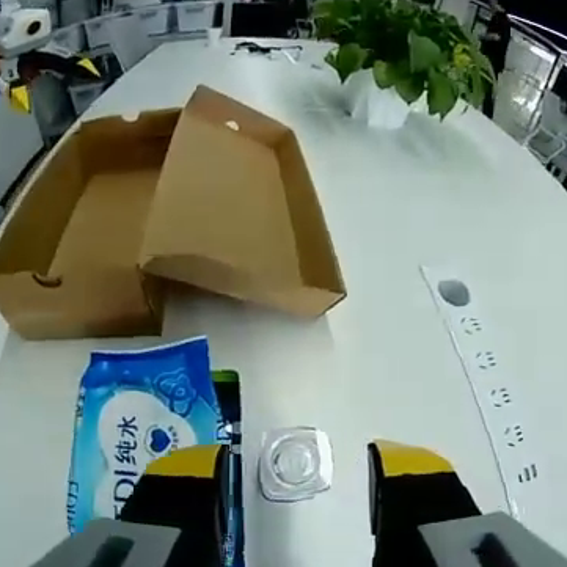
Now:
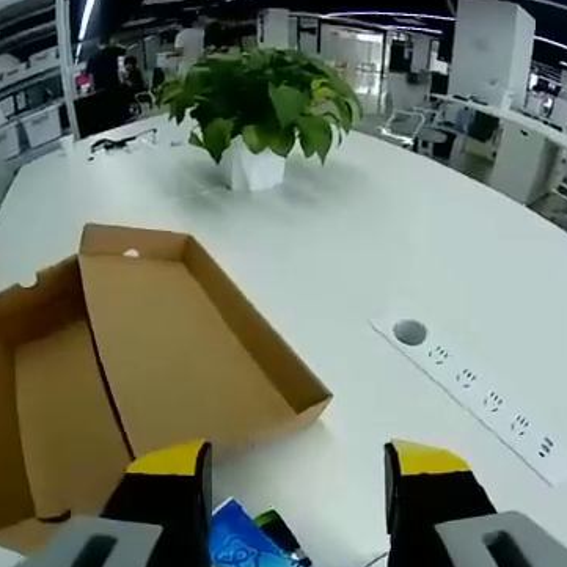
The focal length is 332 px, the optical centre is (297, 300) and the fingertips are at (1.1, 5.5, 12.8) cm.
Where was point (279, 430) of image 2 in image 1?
[283, 300]
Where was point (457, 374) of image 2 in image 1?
[480, 352]
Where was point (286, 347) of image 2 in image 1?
[328, 241]
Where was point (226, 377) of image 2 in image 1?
[263, 245]
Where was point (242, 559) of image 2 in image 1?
[179, 397]
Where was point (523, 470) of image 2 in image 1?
[497, 485]
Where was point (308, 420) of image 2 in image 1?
[313, 307]
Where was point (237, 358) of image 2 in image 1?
[282, 238]
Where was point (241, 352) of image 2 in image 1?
[288, 236]
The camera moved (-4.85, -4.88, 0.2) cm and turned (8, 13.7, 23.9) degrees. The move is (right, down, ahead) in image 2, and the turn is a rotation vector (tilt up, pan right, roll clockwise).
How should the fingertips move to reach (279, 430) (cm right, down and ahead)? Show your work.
In image 1: (283, 300)
Lens distortion: small
Without the rotation = (283, 300) rotated by (-8, -13.7, -23.9) degrees = (214, 369)
Disparity in x = 214 − 279 = -65 px
Pixels from centre = 214 − 297 = -83 px
Depth = (focal length × move right − pixels from centre × move ahead) / disparity = (332 × (-4.85) − (-83) × 0.2) / (-65) = (-1610.2 − (-16.6)) / (-65) = -1593.6 / (-65) = 24.5 cm
Right of the camera ≈ -1.4 cm
Down from the camera ≈ 10.2 cm
Offset = (right, down, depth) − fingertips = (-1.4, 10.2, 24.5) − (1.1, 5.5, 12.8) = (-2.5, 4.7, 11.7) cm
Is that point where the fingertips would close? no
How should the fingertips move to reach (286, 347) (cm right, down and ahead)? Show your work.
In image 1: (328, 241)
Lens distortion: small
Without the rotation = (328, 241) rotated by (-8, -13.7, -23.9) degrees = (233, 295)
Disparity in x = 233 − 286 = -53 px
Pixels from centre = 233 − 297 = -64 px
Depth = (focal length × move right − pixels from centre × move ahead) / disparity = (332 × (-4.85) − (-64) × 0.2) / (-53) = (-1610.2 − (-12.8)) / (-53) = -1597.4 / (-53) = 30.1 cm
Right of the camera = (x − centre x) × depth / focal length = (286 − 297) × 30.1 / 332 = -1.0 cm
Down from the camera = (y − centre y) × depth / focal length = (347 − 300) × 30.1 / 332 = 4.3 cm
Offset = (right, down, depth) − fingertips = (-1.0, 4.3, 30.1) − (1.1, 5.5, 12.8) = (-2.1, -1.2, 17.3) cm
Is that point where the fingertips would close? no
